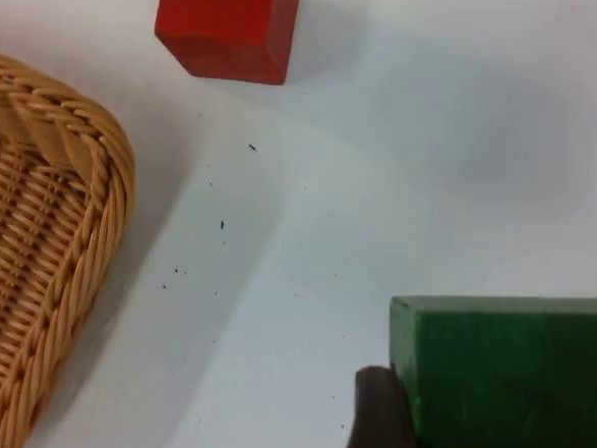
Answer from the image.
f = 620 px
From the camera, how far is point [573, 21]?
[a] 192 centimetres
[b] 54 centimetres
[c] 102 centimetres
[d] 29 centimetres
[d]
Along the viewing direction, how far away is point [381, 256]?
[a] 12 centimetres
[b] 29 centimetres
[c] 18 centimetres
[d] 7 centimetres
[b]
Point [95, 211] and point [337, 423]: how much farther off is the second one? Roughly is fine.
4 centimetres
